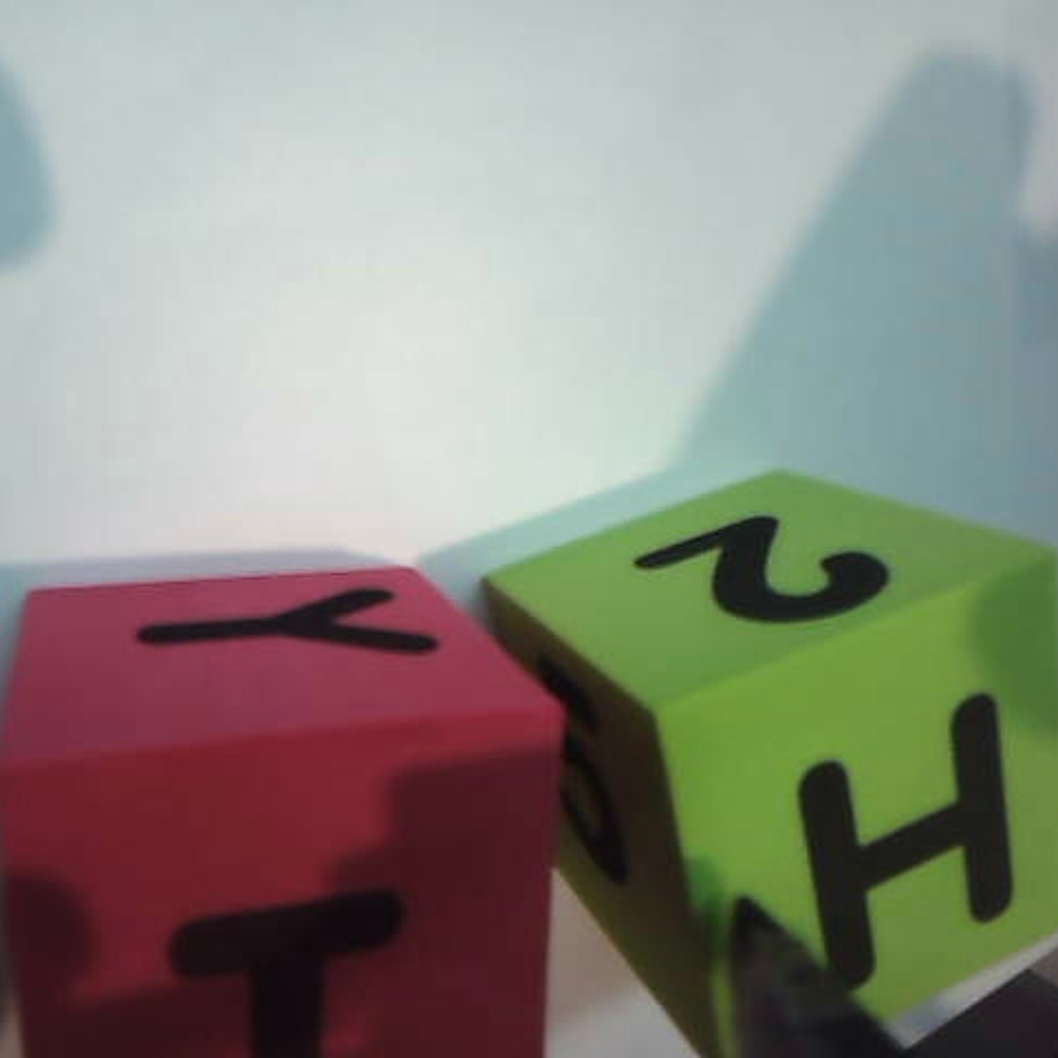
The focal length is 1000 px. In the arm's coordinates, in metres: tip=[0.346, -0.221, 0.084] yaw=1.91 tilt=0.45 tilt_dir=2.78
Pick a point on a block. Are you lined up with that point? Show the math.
Block: at (274, 787)
Where the gripper would land: (339, 932)
Gap right in the image ≈ -0.007 m
Gap up in the image ≈ 0.017 m
Image right, in the arm's axes = (cos(yaw), sin(yaw)) = (cos(1.91), sin(1.91)) = (-0.333, 0.943)
Image up, in the arm's axes = (-sin(yaw), cos(yaw)) = (-0.943, -0.333)
Move = gap right × image right + gap up × image up = -0.007 × (-0.333, 0.943) + 0.017 × (-0.943, -0.333) = (-0.014, -0.012) m
New position = tip + move = (0.346, -0.221) + (-0.014, -0.012) = (0.332, -0.233) m
Distance to move = √((-0.014)² + (-0.012)²) = 0.018 m
Lined up (within 0.02 m)? 0.018 < 0.02, so yes
